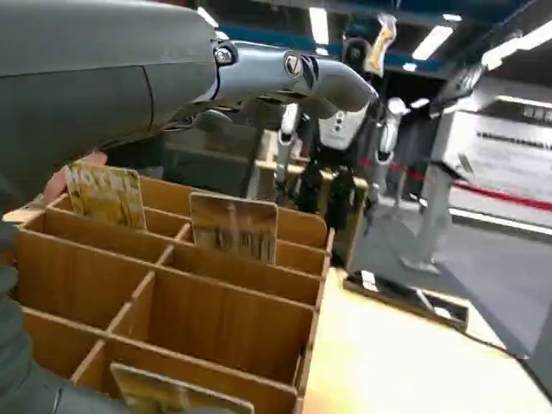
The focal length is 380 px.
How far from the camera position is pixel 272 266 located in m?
0.241

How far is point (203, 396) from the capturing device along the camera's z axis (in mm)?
132

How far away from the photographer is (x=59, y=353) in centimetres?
18.3

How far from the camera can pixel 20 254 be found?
0.231 m

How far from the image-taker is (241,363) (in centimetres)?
22.3

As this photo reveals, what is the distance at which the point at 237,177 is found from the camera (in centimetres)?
145.4
